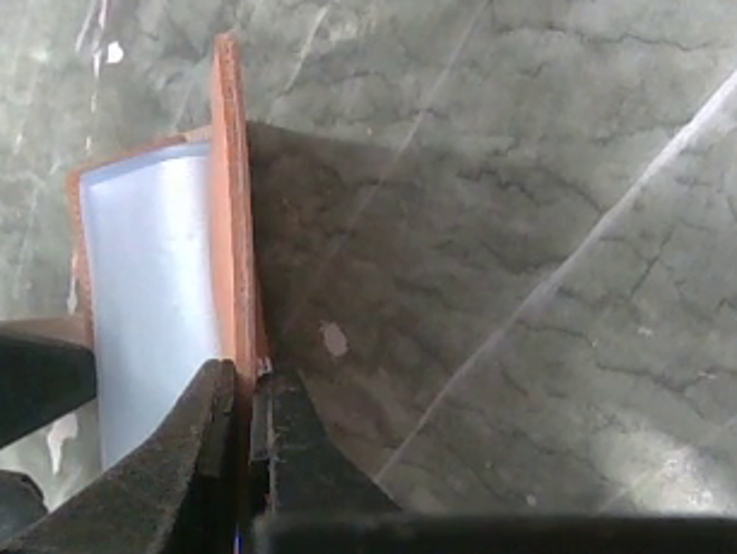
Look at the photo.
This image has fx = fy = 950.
The estimated depth of point (733,487) from the camera is 0.142 m.
In this image, the depth of point (121,309) is roughly 0.237 m.
Out of point (278,266) and point (497,441), the one further from the camera is point (278,266).
The z-distance from the camera to point (690,492) is 0.147 m.
The real-world distance between point (497,441) and point (733,487) is approximately 0.044 m.
Of point (66,466) and point (492,104), the camera is closer to point (492,104).
The distance of point (121,309) from point (66,466) is about 0.103 m.
